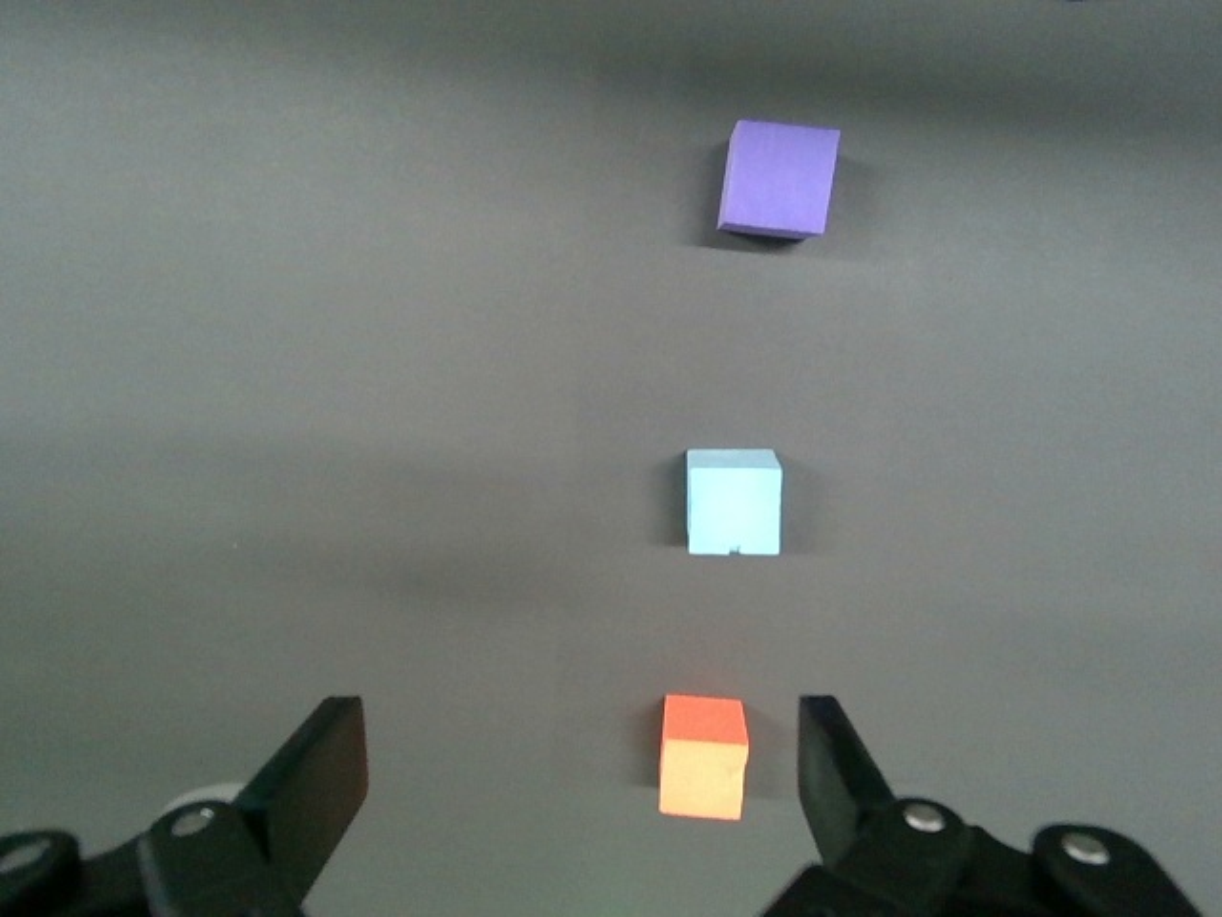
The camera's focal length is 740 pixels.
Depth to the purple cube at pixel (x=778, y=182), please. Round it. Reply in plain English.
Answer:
From the viewpoint of this photo, the purple cube at pixel (x=778, y=182) is 0.45 m away.
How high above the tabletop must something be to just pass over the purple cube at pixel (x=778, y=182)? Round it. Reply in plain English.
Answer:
Measured up from the tabletop, the highest point of the purple cube at pixel (x=778, y=182) is at 0.06 m.
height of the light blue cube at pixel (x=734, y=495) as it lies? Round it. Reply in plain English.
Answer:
In this pose, the height of the light blue cube at pixel (x=734, y=495) is 0.06 m.
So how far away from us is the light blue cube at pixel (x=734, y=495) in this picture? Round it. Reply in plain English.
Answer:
From where the picture was taken, the light blue cube at pixel (x=734, y=495) is about 0.49 m away.
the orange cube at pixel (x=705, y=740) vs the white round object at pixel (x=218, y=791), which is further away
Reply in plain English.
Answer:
As for the orange cube at pixel (x=705, y=740) and the white round object at pixel (x=218, y=791), the farther away is the white round object.
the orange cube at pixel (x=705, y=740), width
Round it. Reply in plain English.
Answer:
The orange cube at pixel (x=705, y=740) has a width of 0.06 m.
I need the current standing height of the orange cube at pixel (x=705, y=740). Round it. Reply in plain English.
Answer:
In this pose, the height of the orange cube at pixel (x=705, y=740) is 0.06 m.
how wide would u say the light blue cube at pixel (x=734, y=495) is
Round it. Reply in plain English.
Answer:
The real-world width of the light blue cube at pixel (x=734, y=495) is close to 0.06 m.
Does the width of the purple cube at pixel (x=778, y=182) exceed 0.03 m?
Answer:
yes
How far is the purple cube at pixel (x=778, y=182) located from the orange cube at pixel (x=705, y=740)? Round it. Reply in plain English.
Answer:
Straight-line distance, the purple cube at pixel (x=778, y=182) to the orange cube at pixel (x=705, y=740): 0.38 m.
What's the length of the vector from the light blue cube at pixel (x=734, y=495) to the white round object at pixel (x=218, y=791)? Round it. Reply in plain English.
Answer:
The straight-line distance between the light blue cube at pixel (x=734, y=495) and the white round object at pixel (x=218, y=791) is 0.52 m.
